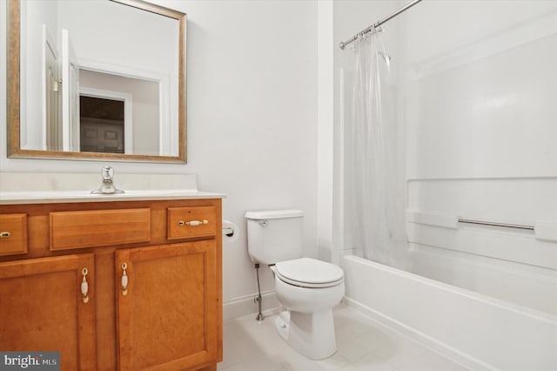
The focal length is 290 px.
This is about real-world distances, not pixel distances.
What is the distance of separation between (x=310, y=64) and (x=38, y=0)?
164 cm

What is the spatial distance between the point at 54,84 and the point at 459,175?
255cm

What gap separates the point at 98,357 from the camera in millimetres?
1070

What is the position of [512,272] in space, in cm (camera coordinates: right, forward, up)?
(147, 180, -55)

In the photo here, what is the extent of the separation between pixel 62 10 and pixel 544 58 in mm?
2673

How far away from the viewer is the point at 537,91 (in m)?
1.72

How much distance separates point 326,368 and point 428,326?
62 cm

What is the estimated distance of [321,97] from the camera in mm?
2232

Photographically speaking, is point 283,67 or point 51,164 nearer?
point 51,164

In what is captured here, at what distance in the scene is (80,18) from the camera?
4.77 ft

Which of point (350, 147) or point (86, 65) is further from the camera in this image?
point (350, 147)

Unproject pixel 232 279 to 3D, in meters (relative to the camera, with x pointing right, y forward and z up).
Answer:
(-0.30, 1.90, -0.63)

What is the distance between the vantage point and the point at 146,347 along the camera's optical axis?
3.77ft

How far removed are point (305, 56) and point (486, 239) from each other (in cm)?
184

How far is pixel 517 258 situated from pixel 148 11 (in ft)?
8.73

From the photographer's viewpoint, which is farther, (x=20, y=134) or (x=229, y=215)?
(x=229, y=215)

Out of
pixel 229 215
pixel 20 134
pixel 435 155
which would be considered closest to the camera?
pixel 20 134

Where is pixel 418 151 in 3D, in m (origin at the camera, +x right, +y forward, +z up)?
(1.16, 2.36, 0.28)

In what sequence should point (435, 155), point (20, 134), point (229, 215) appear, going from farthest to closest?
point (435, 155)
point (229, 215)
point (20, 134)

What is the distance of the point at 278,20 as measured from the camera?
205cm

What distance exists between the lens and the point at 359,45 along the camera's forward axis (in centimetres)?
203

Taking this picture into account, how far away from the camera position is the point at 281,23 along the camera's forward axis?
2070 mm

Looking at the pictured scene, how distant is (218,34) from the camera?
183cm
